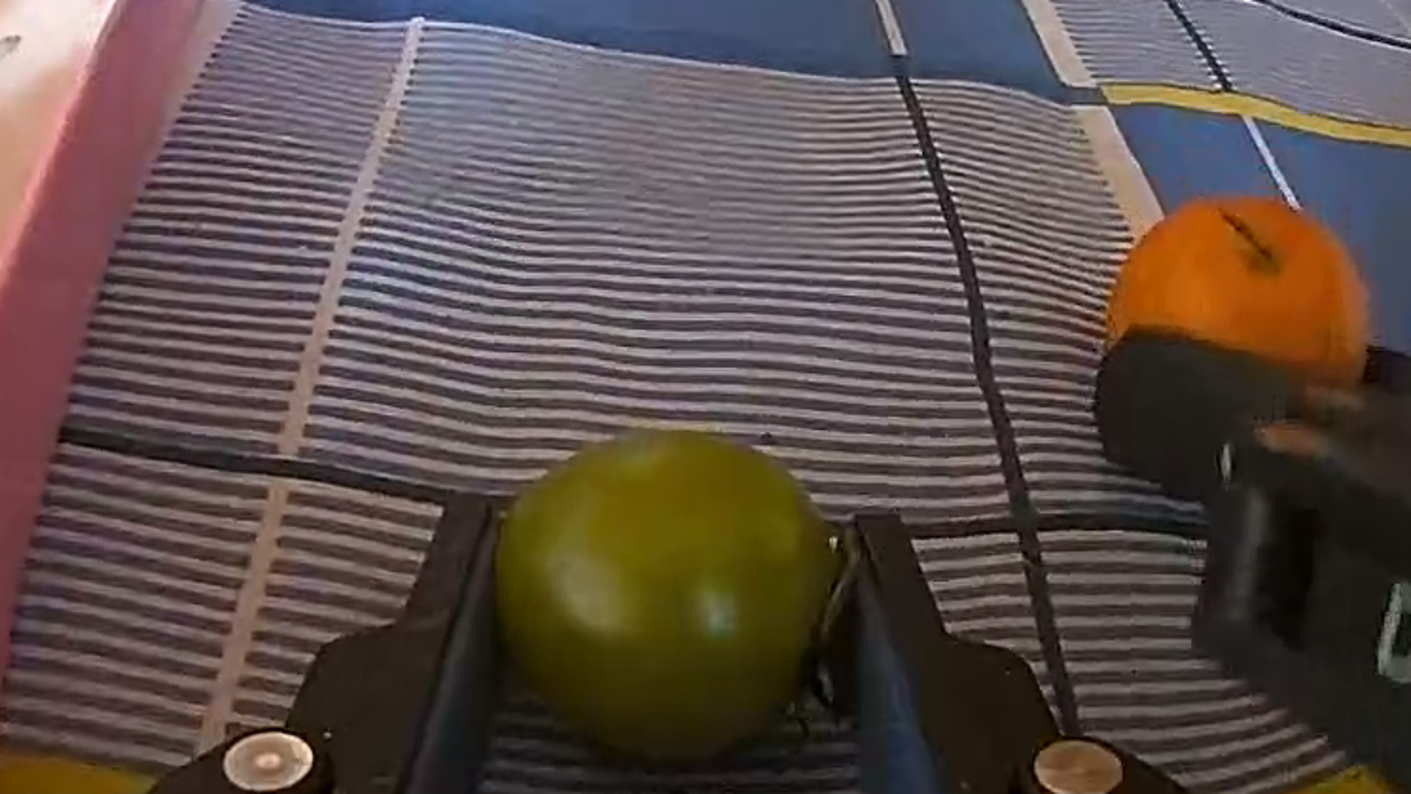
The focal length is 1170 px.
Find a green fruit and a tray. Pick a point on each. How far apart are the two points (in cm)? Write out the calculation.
Green fruit: pixel (669, 586), depth: about 10.1 cm
Tray: pixel (72, 131), depth: about 13.1 cm
Gap in the image plane: about 8.6 cm
Depth gap = 13.1 - 10.1 = 3.0 cm
Straight-line distance = sqrt(gap in the image plane^2 + depth gap^2) = sqrt(8.6^2 + 3.0^2) = 9.1 cm
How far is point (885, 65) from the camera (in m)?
0.228
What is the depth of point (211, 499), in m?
0.131
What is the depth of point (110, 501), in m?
0.127
